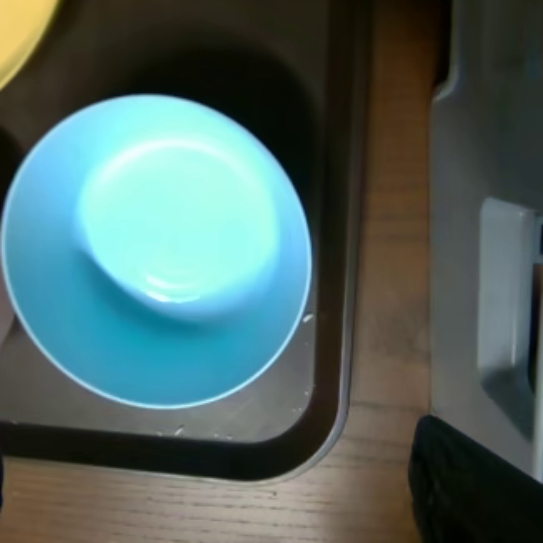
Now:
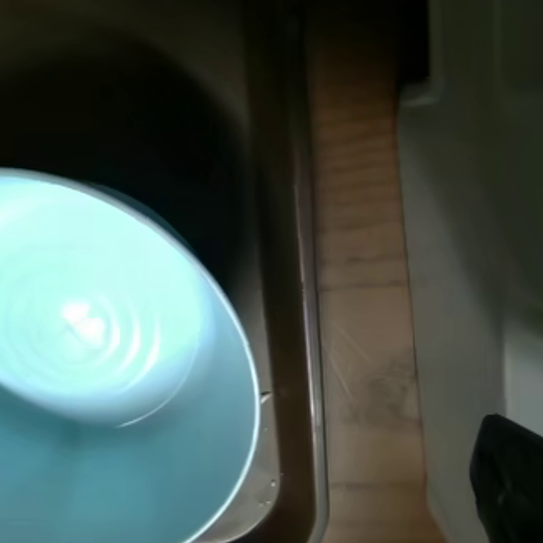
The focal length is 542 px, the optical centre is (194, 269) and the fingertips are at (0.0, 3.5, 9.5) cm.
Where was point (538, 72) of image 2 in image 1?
[500, 55]
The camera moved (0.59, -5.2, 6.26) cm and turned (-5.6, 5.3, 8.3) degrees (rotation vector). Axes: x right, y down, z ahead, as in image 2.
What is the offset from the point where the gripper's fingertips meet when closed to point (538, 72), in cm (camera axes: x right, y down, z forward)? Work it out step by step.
In image 1: (500, 55)
Lens distortion: small
Without the rotation = (500, 55) rotated by (5.6, -5.3, -8.3) degrees = (412, -37)
Parallax in x = 412 - 538 = -126 px
Pixels from centre = 412 - 194 = 218 px
Depth = (focal length * move right - pixels from centre * move ahead) / parallax = (542 * 0.59 - 218 * 6.26) / (-126) = (319.78 - 1364.68) / (-126) = -1044.9 / (-126) = 8.3 cm
Right of the camera = (x - centre x) * depth / focal length = (538 - 194) * 8.3 / 542 = 5.3 cm
Down from the camera = (y - centre y) * depth / focal length = (72 - 269) * 8.3 / 542 = -3.0 cm
From the fingertips = (right, down, depth) - fingertips = (5.3, -3.0, 8.3) - (0.0, 3.5, 9.5) = (5.3, -6.5, -1.2) cm
Between the fingers? no
